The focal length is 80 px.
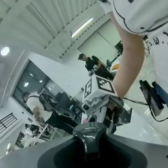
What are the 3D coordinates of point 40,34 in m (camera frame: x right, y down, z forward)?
(-1.265, -1.461, 1.994)

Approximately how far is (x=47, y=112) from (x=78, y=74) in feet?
10.84

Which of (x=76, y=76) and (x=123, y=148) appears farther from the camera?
(x=76, y=76)

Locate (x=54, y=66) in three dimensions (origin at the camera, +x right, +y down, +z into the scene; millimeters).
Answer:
(-1757, -1043, 4577)

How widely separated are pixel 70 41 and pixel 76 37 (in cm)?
44.3

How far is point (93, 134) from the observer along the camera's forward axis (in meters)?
0.08

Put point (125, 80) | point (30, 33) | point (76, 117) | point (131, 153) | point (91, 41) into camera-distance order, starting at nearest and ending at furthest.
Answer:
1. point (131, 153)
2. point (125, 80)
3. point (30, 33)
4. point (76, 117)
5. point (91, 41)

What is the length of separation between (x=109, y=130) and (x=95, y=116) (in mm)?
51

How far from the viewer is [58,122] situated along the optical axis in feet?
5.49

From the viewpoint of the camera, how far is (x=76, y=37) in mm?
4170

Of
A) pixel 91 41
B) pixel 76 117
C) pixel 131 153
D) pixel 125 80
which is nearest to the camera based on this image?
pixel 131 153

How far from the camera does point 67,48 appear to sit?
4488mm

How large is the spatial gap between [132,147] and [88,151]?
47mm

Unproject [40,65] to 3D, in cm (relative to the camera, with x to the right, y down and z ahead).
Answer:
(-262.6, -115.9, 453.4)

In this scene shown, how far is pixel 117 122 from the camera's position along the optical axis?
18.0 centimetres

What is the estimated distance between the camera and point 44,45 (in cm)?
255.5

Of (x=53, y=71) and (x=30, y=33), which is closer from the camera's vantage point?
(x=30, y=33)

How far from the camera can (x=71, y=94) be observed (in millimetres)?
4758

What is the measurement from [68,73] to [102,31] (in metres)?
3.35

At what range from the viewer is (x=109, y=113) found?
16.8cm

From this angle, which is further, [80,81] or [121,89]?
[80,81]

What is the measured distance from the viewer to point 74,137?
80 mm

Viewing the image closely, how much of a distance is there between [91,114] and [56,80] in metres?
4.78
